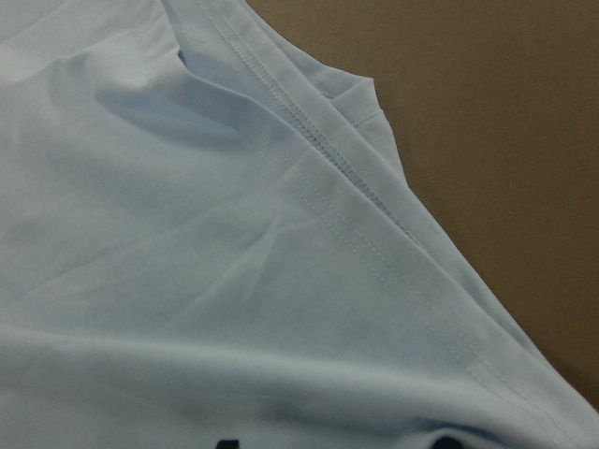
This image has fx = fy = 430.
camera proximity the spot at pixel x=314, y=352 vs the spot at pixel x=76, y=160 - the spot at pixel x=314, y=352
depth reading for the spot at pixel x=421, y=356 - 16.5cm
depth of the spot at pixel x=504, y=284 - 16.8cm
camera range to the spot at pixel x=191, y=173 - 21.3cm
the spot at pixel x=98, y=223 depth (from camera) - 21.4cm
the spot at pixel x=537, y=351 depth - 15.8cm
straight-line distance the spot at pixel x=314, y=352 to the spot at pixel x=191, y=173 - 10.4cm
